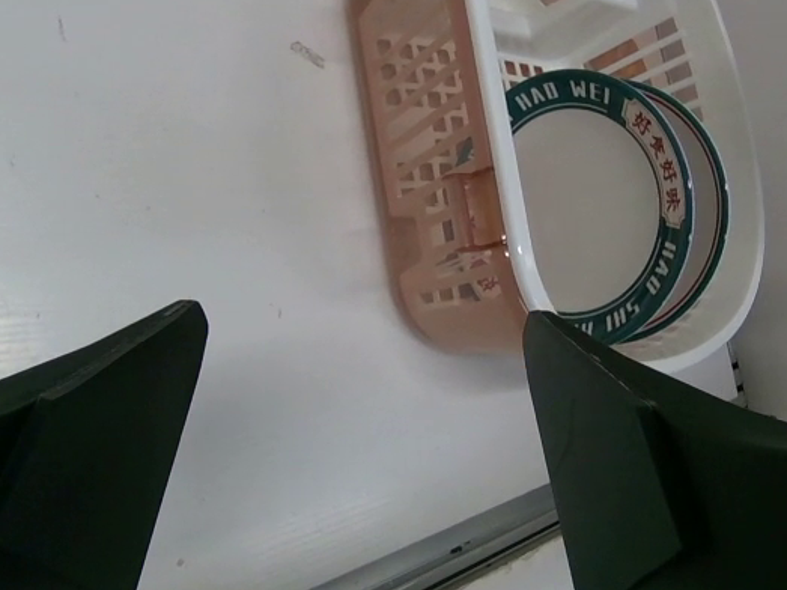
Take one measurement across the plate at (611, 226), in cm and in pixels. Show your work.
True span ≈ 17.4 cm
Edge pixels: (585, 71), (633, 333)
Apparent span = sqrt((633 - 585)^2 + (333 - 71)^2) = 266 px
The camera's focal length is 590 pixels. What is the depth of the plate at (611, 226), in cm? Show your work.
Depth = focal length * true span / apparent span = 590 * 17.4 / 266 = 38.6 cm
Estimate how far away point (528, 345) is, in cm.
14.7
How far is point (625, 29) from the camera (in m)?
0.573
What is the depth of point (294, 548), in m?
0.386
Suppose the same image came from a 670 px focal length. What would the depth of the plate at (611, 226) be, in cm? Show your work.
Depth = focal length * true span / apparent span = 670 * 17.4 / 266 = 43.8 cm
